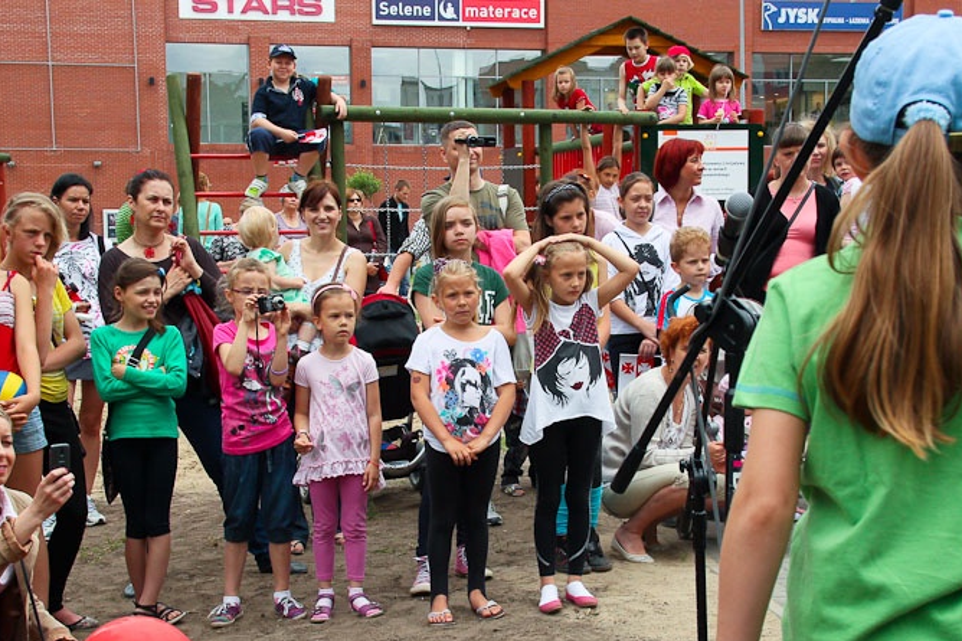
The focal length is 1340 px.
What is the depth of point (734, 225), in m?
2.94
